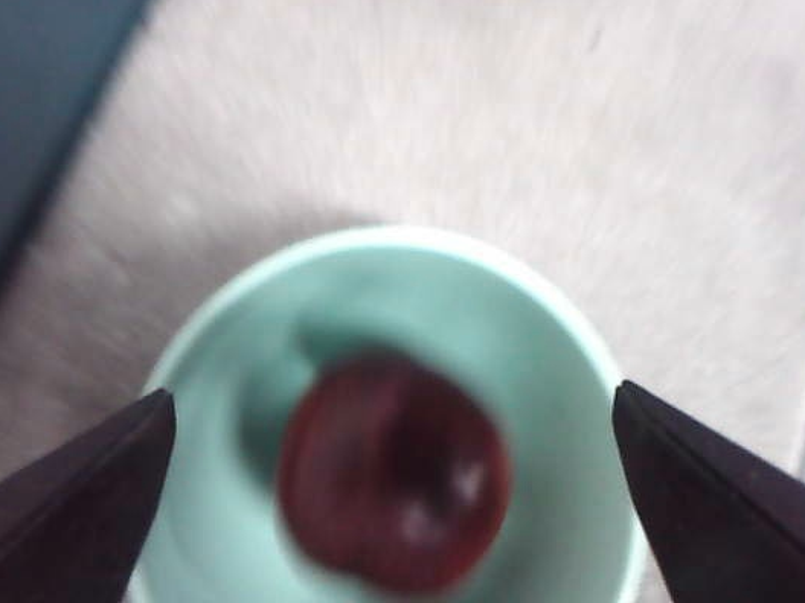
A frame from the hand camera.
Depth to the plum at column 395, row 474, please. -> 15.7 cm.
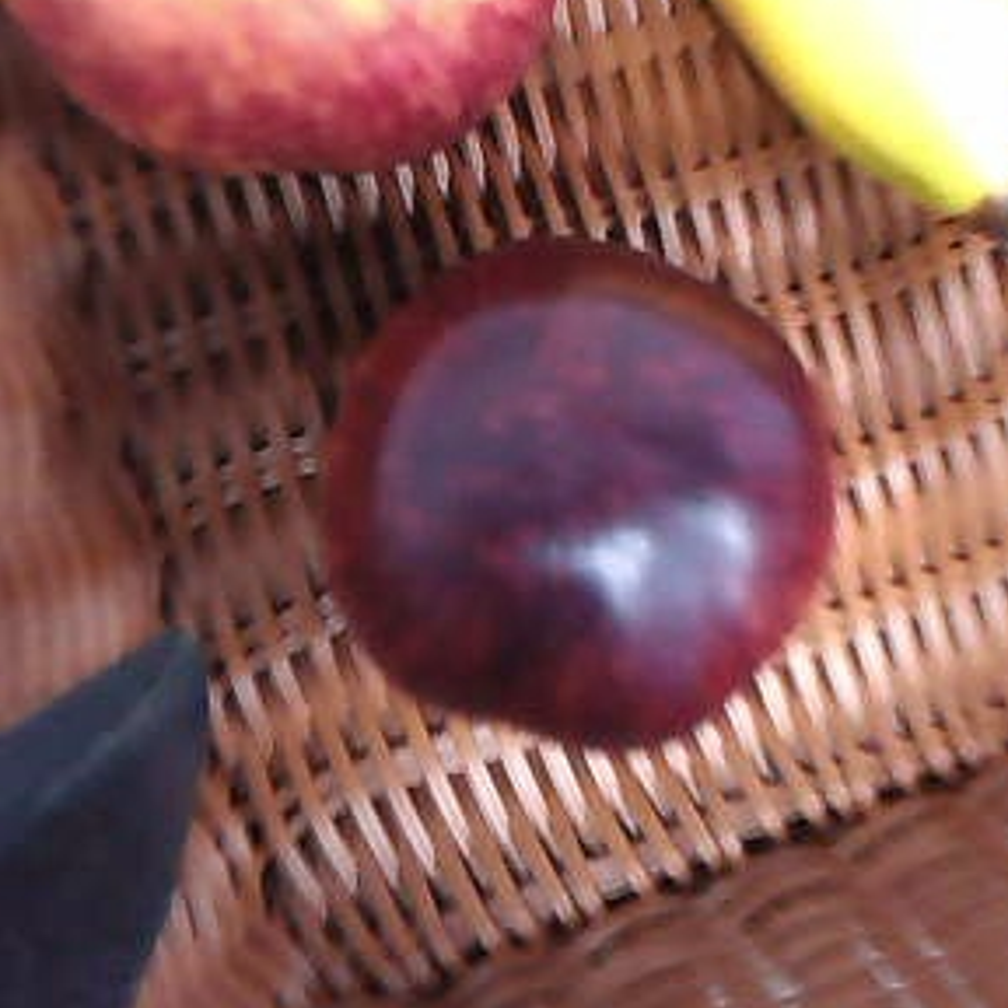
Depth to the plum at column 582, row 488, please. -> 16.7 cm.
